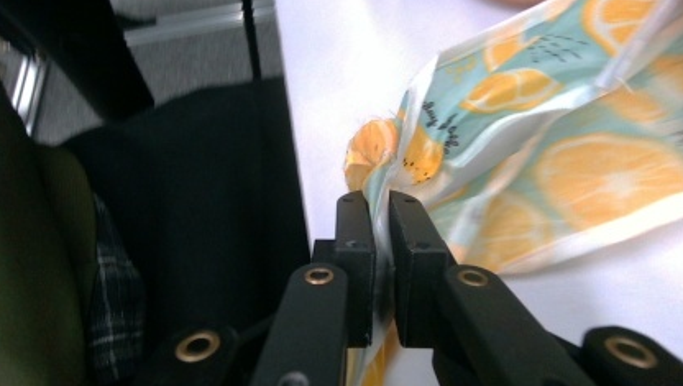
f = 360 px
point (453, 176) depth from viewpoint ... 11.8 centimeters
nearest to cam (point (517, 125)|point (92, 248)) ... point (517, 125)
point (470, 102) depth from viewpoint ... 13.1 centimeters
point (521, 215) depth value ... 11.0 centimeters
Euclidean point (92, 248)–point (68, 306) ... 3.2 centimeters
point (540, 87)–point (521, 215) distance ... 5.2 centimeters
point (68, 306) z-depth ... 16.6 centimeters
